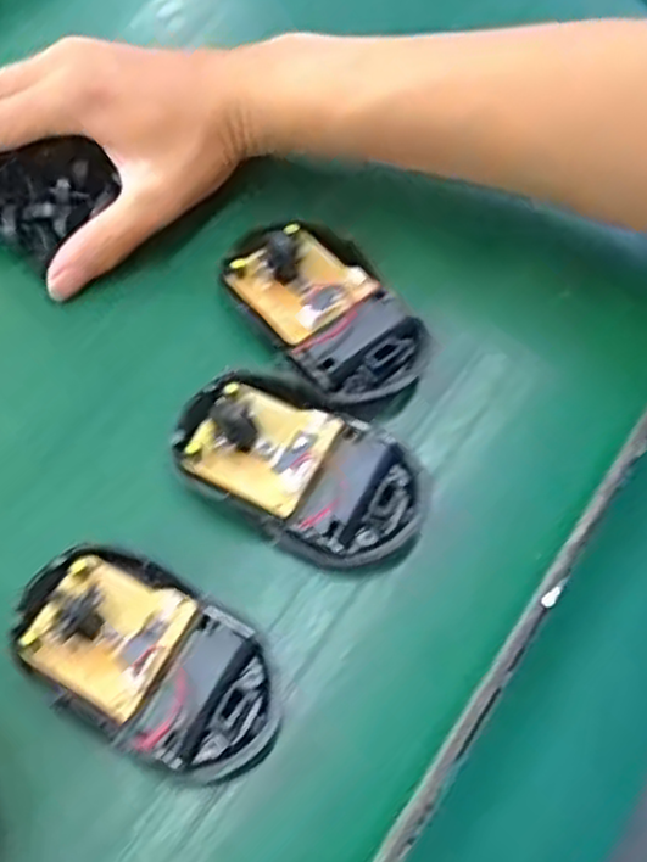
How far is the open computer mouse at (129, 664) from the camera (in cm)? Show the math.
Opposite edges: (26, 584), (272, 748)
Actual span: about 10.3 cm
Apparent span = sqrt((272 - 26)^2 + (748 - 584)^2) = 296 px
Focal length: about 900 px
Depth = focal length * actual span / apparent span = 900 * 10.3 / 296 = 31.3 cm
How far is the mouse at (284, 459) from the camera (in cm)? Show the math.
Opposite edges: (188, 402), (413, 541)
Actual span: about 10.0 cm
Apparent span = sqrt((413 - 188)^2 + (541 - 402)^2) = 264 px
Depth = focal length * actual span / apparent span = 900 * 10.0 / 264 = 34.1 cm
